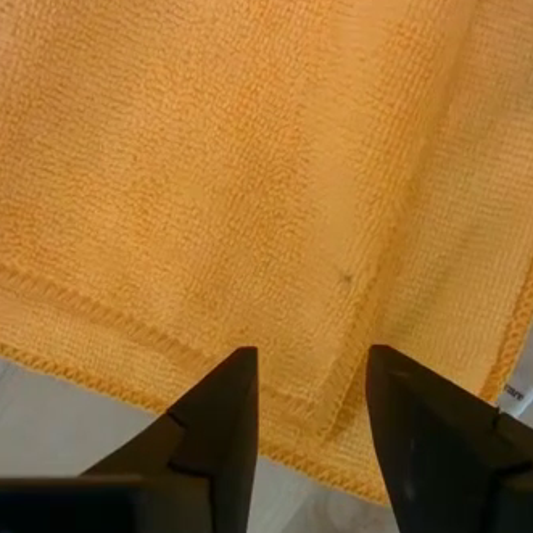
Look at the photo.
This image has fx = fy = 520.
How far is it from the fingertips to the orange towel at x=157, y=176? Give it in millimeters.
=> Roughly 69 mm.
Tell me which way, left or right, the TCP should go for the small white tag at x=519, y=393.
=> The small white tag at x=519, y=393? right.
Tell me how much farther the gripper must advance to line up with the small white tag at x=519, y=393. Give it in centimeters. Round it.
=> About 3 cm along the axis.
